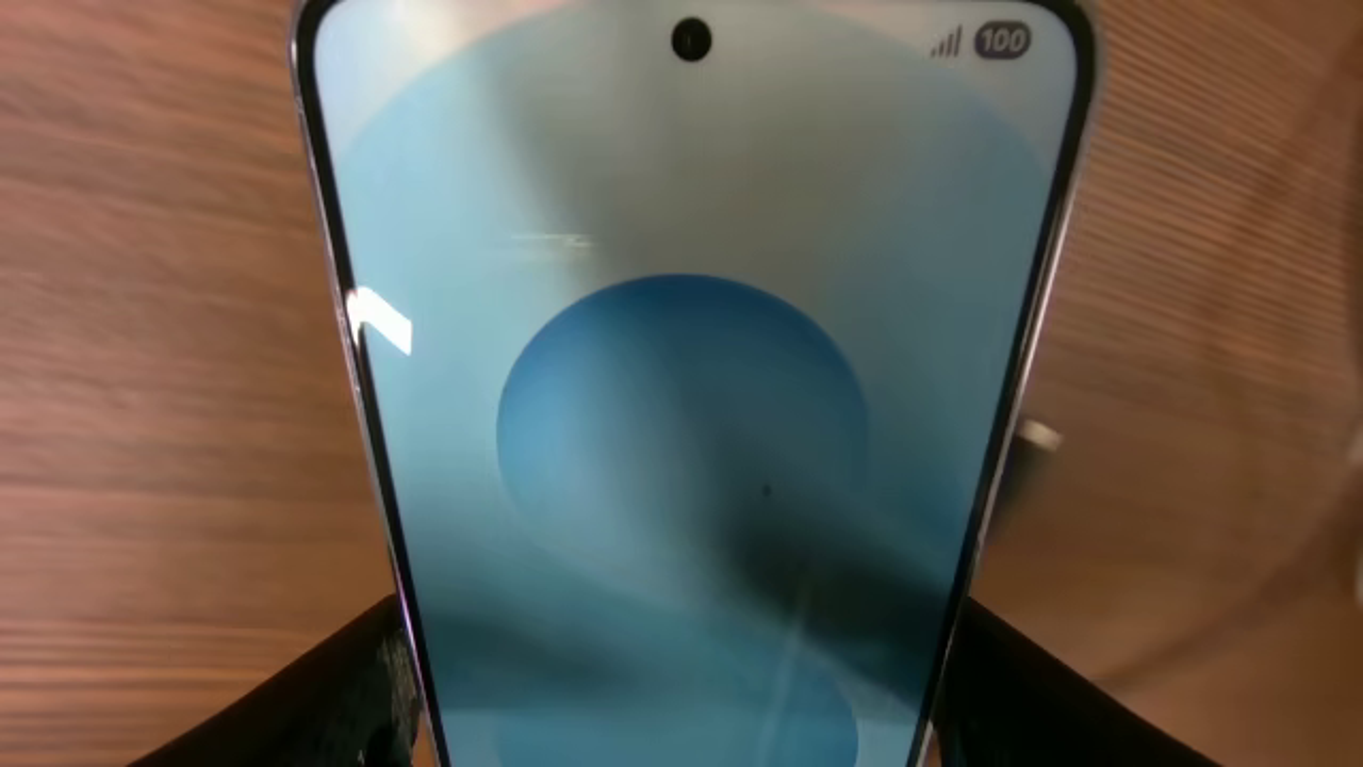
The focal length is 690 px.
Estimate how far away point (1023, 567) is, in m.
0.25
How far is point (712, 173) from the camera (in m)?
0.07
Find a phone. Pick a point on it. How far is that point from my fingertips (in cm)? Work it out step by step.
Where the fingertips would meet: pixel (675, 630), depth: about 9.5 cm
Phone: pixel (693, 209), depth: about 6.6 cm
Ahead = object depth - fingertip depth = 6.6 - 9.5 = -2.9 cm
Right of the fingertips: about 0.2 cm
Down from the fingertips: about -5.1 cm
Total distance = sqrt(ahead^2 + right^2 + down^2) = sqrt((-2.9)^2 + 0.2^2 + (-5.1)^2) = 5.9 cm
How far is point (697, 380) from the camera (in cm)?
7.3
